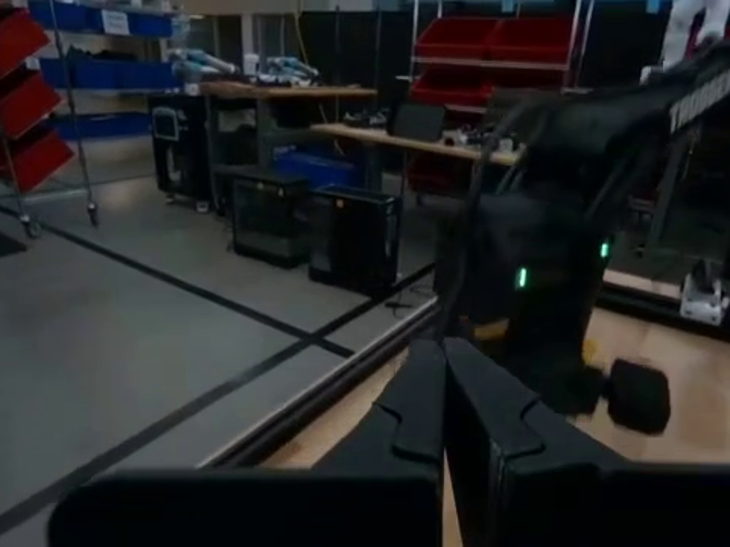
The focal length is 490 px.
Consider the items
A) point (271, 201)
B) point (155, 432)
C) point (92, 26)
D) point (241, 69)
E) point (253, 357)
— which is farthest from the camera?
point (92, 26)

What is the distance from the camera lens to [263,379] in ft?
6.378

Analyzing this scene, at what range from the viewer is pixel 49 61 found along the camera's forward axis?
3.956 meters

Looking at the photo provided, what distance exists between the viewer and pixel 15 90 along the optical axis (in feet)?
9.775

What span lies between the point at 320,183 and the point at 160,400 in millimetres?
1734

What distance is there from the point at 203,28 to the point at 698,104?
5.456 meters

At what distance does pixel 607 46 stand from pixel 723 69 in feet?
11.303

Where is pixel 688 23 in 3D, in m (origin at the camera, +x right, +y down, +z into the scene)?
(1.397, -1.081, 2.058)

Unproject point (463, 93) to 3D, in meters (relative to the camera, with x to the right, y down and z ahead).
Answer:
(0.689, -1.261, 3.428)

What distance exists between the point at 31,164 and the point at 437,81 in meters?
2.765

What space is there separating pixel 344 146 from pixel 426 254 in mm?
1082

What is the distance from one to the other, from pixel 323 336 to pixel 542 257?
201.5 centimetres

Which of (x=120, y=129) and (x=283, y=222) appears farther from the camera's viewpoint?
(x=120, y=129)

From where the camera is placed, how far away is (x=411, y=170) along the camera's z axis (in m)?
3.777

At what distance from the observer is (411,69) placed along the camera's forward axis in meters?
3.801

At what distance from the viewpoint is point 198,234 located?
3493 millimetres

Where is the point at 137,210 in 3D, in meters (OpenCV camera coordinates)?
(-1.787, -0.495, 3.951)

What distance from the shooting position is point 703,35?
6.634 feet

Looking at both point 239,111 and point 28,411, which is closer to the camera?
point 28,411

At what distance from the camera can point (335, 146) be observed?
3.683 meters

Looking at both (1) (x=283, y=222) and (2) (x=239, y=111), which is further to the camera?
(2) (x=239, y=111)

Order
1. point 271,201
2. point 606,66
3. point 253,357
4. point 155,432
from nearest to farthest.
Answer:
point 155,432
point 253,357
point 271,201
point 606,66

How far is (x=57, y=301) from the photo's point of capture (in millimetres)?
2500
